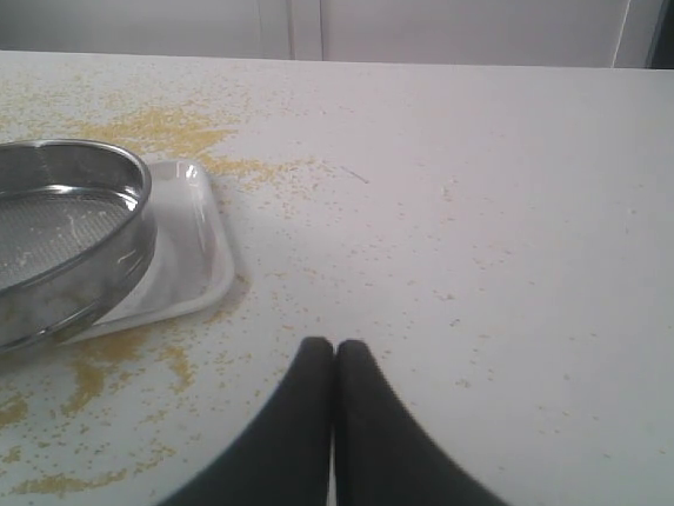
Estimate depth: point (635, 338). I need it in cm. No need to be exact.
It's roughly 34 centimeters from the lens.
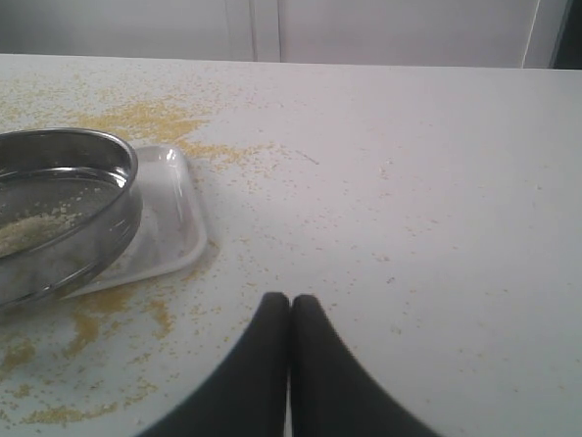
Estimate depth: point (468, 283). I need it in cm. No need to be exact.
It's roughly 35 centimeters from the lens.
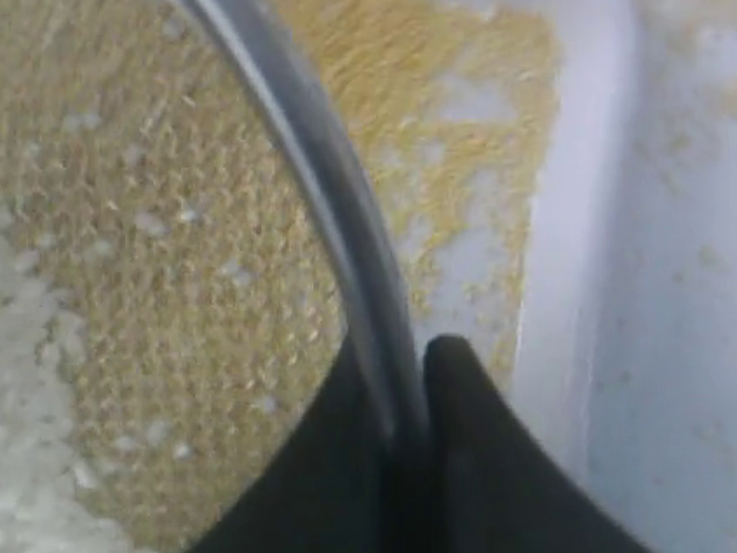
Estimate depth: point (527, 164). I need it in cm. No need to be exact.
It's roughly 20 centimeters from the lens.
